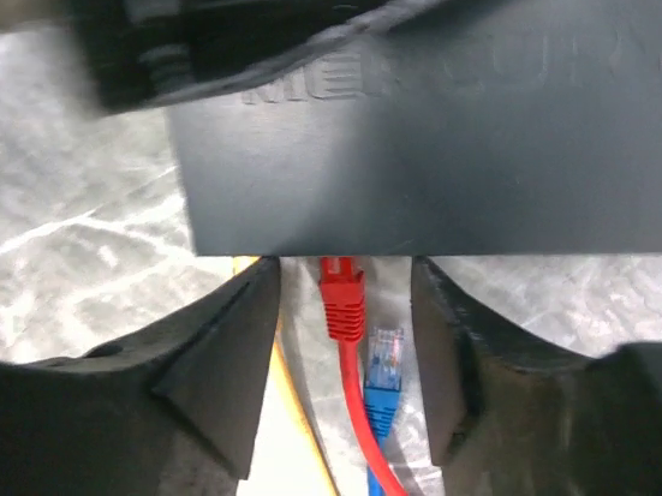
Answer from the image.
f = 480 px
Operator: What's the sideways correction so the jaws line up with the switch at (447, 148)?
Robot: 0.028 m to the right
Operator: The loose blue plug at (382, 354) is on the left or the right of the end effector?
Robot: right
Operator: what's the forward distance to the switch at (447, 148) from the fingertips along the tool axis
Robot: around 0.007 m
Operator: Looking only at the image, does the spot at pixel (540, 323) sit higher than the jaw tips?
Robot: no
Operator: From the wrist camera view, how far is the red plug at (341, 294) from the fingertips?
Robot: around 0.010 m
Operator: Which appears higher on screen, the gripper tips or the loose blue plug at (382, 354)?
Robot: the gripper tips
